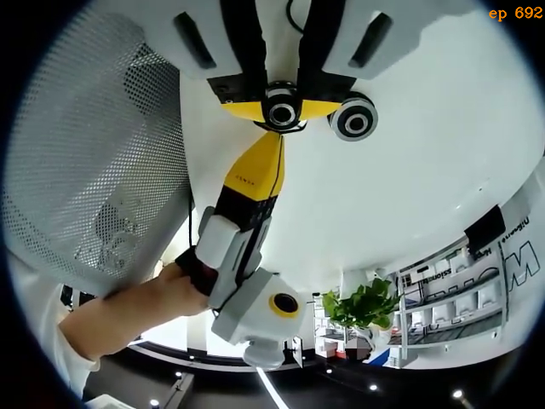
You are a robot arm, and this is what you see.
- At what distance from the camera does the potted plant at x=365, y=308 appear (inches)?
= 23.1
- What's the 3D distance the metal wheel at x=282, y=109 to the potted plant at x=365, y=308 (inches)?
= 30.8
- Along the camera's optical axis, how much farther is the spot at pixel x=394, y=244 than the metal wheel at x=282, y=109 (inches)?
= 13.4
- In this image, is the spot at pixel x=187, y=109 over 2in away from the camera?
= Yes.
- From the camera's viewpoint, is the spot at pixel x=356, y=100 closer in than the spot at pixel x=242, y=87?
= No.
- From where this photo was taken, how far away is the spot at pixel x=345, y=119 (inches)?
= 4.8
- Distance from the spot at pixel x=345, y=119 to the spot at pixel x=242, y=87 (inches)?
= 3.5
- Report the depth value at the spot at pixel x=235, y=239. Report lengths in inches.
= 4.2
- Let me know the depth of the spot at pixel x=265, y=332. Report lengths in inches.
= 4.4
